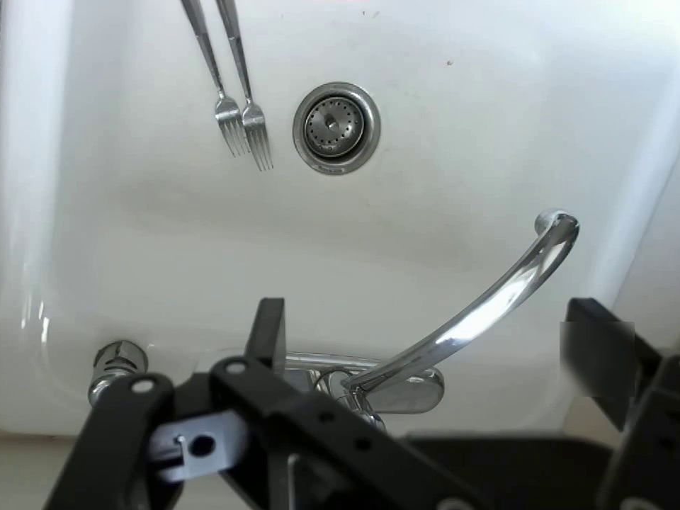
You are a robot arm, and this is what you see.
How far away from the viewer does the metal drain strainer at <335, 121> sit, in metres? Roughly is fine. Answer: 0.66 m
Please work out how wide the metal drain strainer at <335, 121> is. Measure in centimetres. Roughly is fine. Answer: 8 cm
